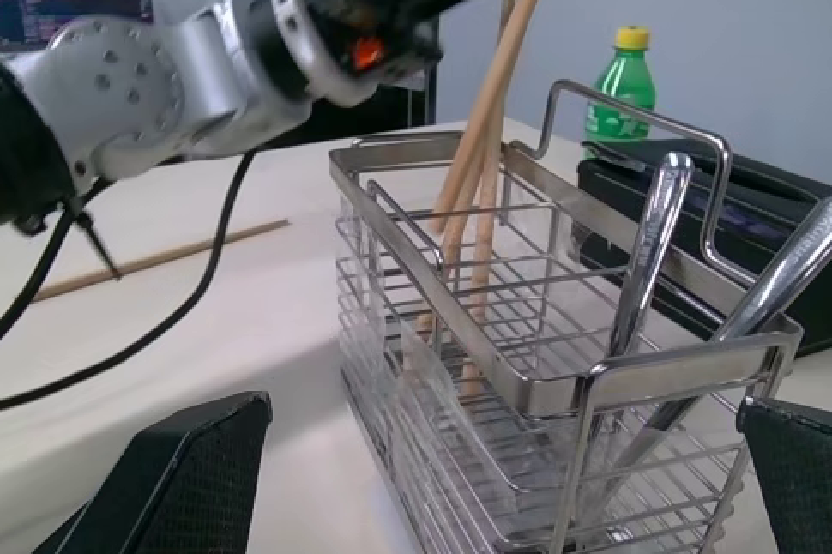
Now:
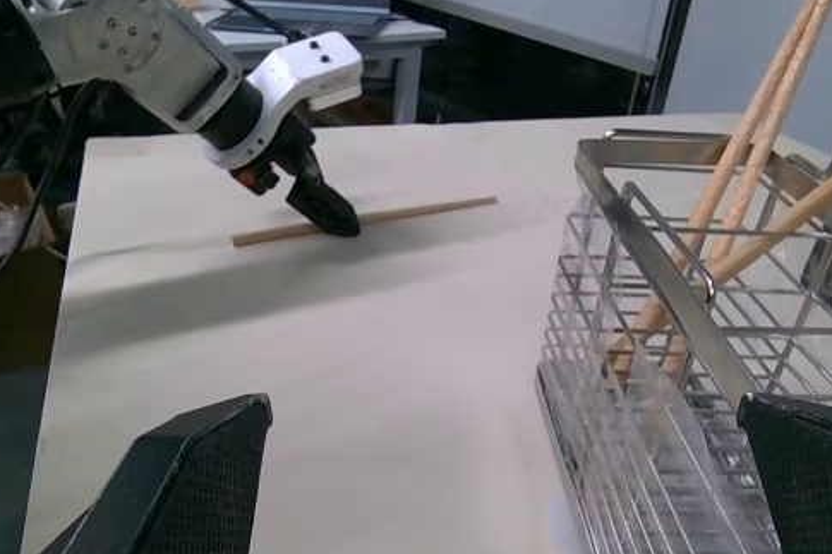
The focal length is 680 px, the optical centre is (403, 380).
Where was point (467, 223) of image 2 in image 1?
[264, 247]
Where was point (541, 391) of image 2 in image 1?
[347, 389]
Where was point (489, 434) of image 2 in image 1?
[308, 438]
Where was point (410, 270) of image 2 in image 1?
[212, 299]
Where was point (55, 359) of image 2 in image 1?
out of view
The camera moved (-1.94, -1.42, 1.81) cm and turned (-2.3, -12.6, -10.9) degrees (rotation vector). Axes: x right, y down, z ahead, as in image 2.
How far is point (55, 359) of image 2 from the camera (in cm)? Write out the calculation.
In image 1: out of view, so can't triangulate
Estimated depth ≈ 39.2 cm
